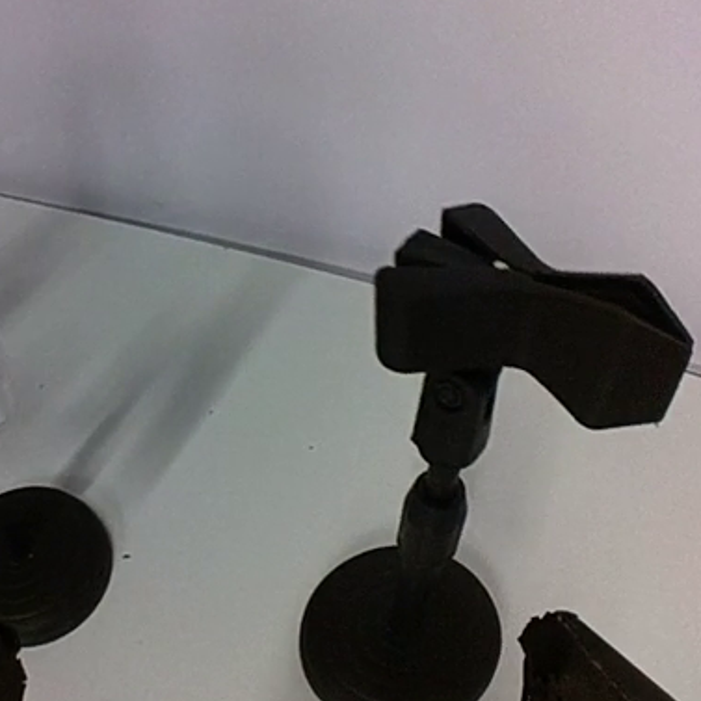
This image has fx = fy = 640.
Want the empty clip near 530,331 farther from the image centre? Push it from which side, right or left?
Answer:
left
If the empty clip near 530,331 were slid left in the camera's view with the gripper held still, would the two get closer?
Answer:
yes
